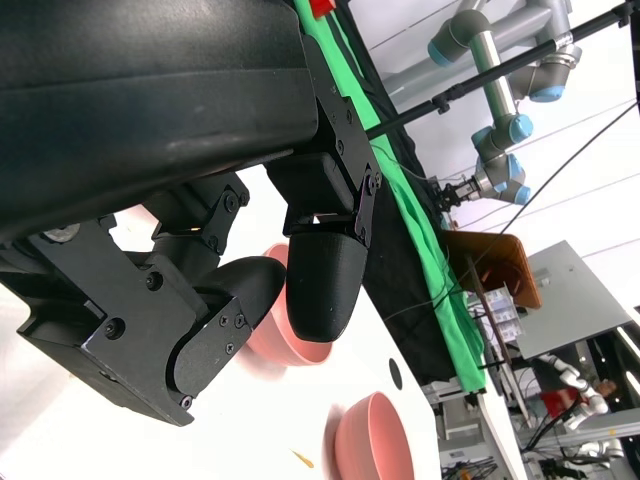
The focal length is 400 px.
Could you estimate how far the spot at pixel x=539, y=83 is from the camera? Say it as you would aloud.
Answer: sixty-three inches
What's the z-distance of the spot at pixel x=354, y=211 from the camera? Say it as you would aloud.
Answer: six inches
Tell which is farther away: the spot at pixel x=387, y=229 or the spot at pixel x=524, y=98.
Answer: the spot at pixel x=524, y=98
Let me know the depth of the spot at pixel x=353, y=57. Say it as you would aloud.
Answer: forty-seven inches
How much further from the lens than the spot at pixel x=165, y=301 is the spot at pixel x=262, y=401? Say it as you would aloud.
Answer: ten inches
